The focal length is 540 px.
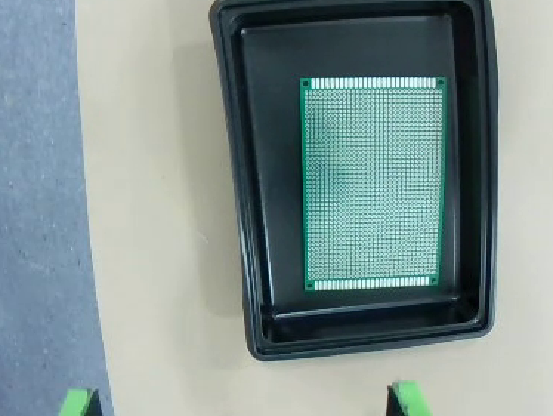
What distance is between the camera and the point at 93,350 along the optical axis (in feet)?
4.172

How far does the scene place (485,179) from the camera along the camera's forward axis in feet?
0.864

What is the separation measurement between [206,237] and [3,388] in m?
1.345

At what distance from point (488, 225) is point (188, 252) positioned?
0.547 feet

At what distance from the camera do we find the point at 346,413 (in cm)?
32.9

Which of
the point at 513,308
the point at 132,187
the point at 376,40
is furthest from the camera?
the point at 513,308

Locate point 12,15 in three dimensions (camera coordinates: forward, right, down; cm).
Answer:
(106.3, -59.8, -45.0)

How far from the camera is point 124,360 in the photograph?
0.317m

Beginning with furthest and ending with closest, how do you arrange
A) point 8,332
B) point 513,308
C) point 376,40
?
point 8,332
point 513,308
point 376,40

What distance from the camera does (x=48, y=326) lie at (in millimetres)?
1257

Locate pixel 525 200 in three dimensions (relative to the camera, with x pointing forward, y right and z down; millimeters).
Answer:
(295, 149, -6)

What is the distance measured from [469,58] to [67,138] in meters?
1.055

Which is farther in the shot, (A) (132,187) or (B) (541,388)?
(B) (541,388)

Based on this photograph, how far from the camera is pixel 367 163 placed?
0.286m

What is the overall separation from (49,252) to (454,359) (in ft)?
3.634

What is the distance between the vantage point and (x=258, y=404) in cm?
32.6

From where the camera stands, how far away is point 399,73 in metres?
0.274

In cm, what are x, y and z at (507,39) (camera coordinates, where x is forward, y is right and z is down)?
(27.1, 13.1, -9.5)

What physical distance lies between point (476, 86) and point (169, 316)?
217mm

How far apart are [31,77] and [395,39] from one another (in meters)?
1.058

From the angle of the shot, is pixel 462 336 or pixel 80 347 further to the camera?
pixel 80 347

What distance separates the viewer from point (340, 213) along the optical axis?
0.960ft
